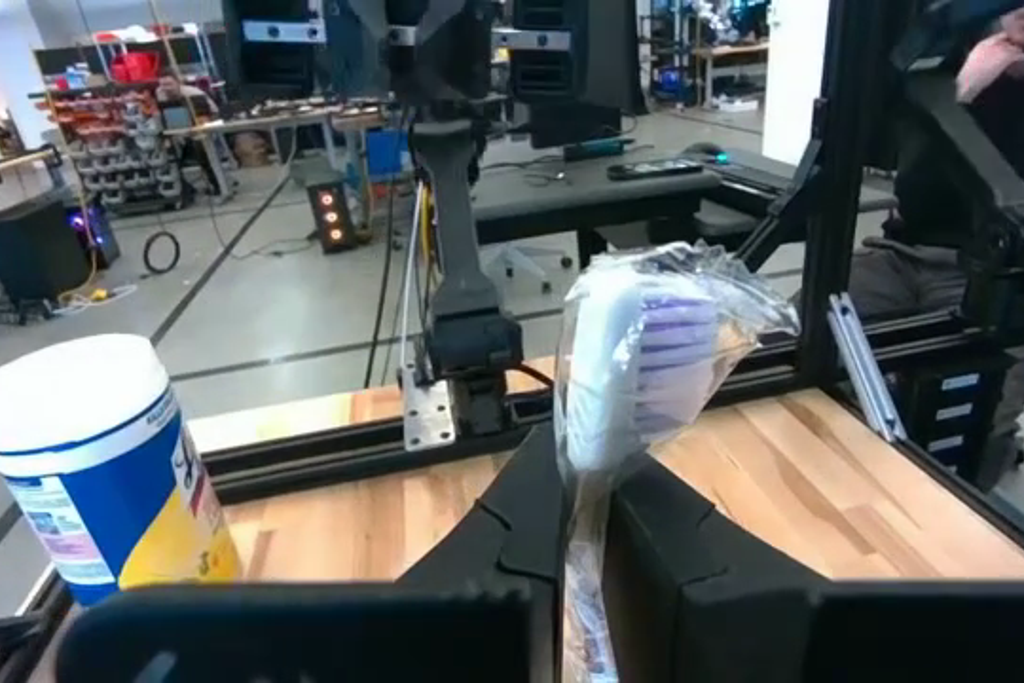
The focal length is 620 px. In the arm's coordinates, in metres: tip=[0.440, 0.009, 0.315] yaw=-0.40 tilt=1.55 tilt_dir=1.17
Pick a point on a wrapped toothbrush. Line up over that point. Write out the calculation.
Wrapped toothbrush: at (636, 370)
Where the gripper would land: below the image
Gap right in the image ≈ 0.008 m
Gap up in the image ≈ -0.027 m (measured parallel to the ground, though from here the point appears above the landing spot)
Image right, in the arm's axes = (cos(yaw), sin(yaw)) = (cos(-0.40), sin(-0.40)) = (0.921, -0.389)
Image up, in the arm's axes = (-sin(yaw), cos(yaw)) = (0.389, 0.921)
Move = gap right * image right + gap up * image up = 0.008 * (0.921, -0.389) + (-0.027) * (0.389, 0.921) = (-0.003, -0.028) m
Goal = tip + move = (0.440, 0.009) + (-0.003, -0.028) = (0.437, -0.019) m
Distance to move = sqrt((-0.003)^2 + (-0.028)^2) = 0.028 m
Lined up already (within 0.02 m)? 0.028 >= 0.02, so no
